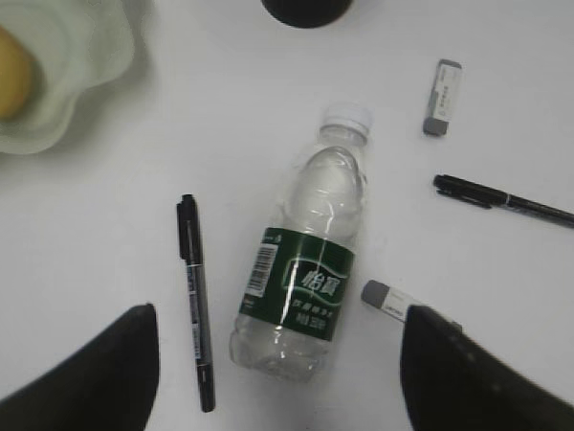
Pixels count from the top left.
If only the eraser can be moved, which way, right or left, should it go in the camera image to line up with the gripper?
(1) right (2) left
2
From the camera's own point of view, is the eraser toward its left or right?
(1) left (2) right
2
